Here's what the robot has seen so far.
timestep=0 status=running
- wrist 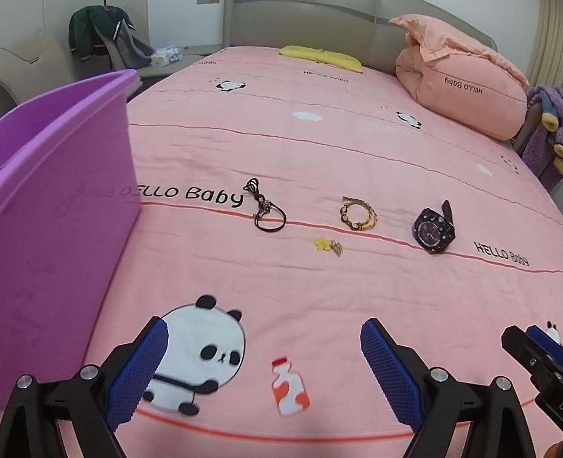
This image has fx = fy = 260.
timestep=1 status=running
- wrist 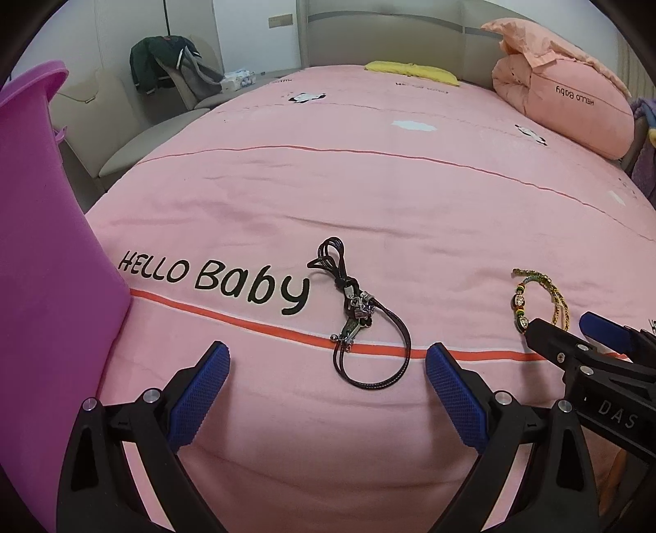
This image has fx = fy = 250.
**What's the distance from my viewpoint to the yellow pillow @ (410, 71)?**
864 mm.

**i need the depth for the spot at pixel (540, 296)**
136 mm.

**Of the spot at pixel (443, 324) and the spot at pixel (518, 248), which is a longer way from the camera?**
The spot at pixel (518, 248).

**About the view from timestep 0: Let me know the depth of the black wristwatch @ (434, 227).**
324 mm.

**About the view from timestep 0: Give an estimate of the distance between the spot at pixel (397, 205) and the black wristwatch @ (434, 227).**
82 mm.

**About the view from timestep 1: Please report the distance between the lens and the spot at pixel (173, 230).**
199 mm.

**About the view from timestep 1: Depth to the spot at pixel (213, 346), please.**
106 mm.

